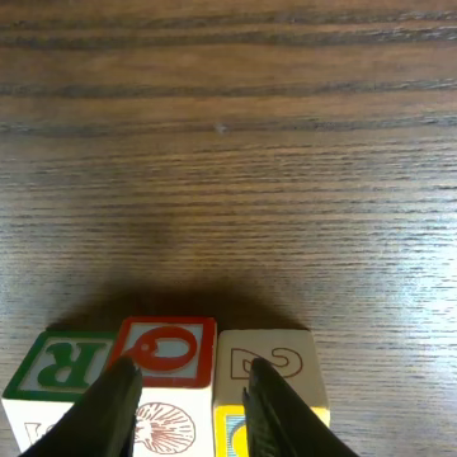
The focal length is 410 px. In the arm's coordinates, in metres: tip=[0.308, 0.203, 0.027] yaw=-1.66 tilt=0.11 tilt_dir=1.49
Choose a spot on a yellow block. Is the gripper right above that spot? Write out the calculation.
Yellow block: pixel (231, 420)
Spot straight below the gripper: (202, 290)
Offset right in the image ≈ 0.011 m
Offset up in the image ≈ -0.020 m
Image right, in the arm's axes = (cos(yaw), sin(yaw)) = (cos(-1.66), sin(-1.66)) = (-0.089, -0.996)
Image up, in the arm's axes = (-sin(yaw), cos(yaw)) = (0.996, -0.089)
Move = offset right × image right + offset up × image up = 0.011 × (-0.089, -0.996) + (-0.020) × (0.996, -0.089) = (-0.021, -0.009) m
Target = tip + move = (0.308, 0.203) + (-0.021, -0.009) = (0.287, 0.194) m
Length of the move = √((-0.021)² + (-0.009)²) = 0.023 m
Lined up (within 0.02 m)? 0.023 ≥ 0.02, so no
